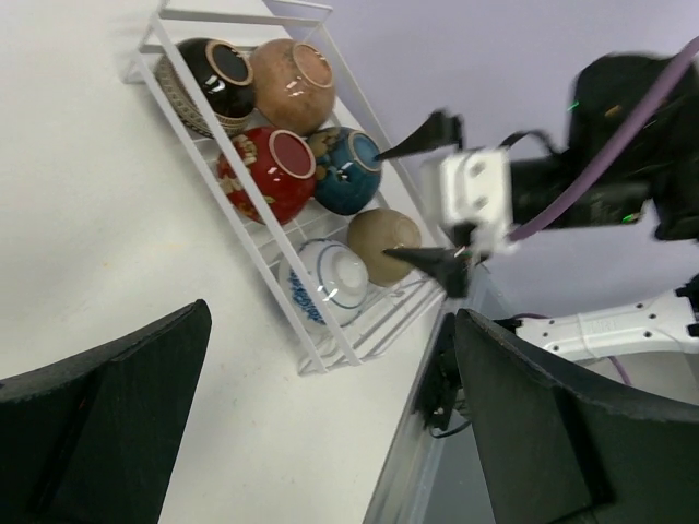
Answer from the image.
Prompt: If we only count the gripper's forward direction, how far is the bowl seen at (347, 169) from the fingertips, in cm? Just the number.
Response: 34.8

